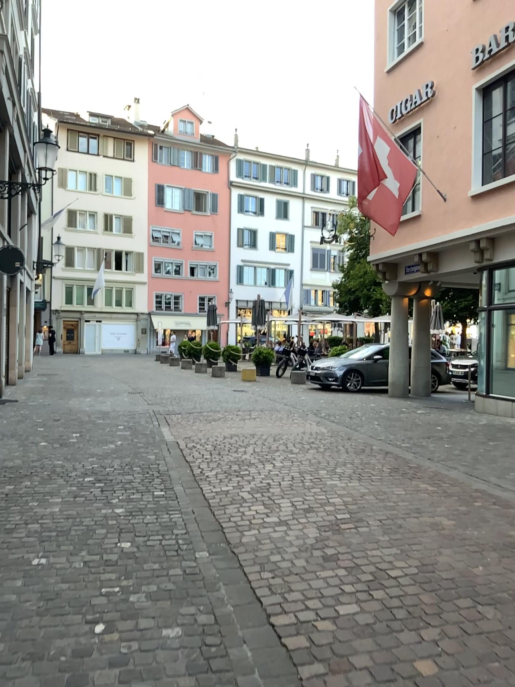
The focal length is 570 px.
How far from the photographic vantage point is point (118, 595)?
3.11 metres

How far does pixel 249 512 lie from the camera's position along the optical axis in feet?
15.0

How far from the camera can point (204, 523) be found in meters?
4.35

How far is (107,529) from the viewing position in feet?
13.7

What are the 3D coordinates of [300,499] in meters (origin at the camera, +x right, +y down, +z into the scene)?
(0.37, 1.39, 4.88)

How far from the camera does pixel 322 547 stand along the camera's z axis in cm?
383

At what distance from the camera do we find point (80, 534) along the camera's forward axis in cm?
402

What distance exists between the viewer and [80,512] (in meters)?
4.42

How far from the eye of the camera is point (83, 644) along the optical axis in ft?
8.52

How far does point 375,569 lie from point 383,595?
37cm

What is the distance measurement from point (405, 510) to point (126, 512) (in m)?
2.22

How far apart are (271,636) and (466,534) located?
1.99 m

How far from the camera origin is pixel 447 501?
4.84 m

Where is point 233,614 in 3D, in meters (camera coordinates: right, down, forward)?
(-0.12, 1.42, 2.92)

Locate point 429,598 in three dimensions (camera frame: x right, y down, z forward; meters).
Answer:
(0.92, 1.40, 3.06)
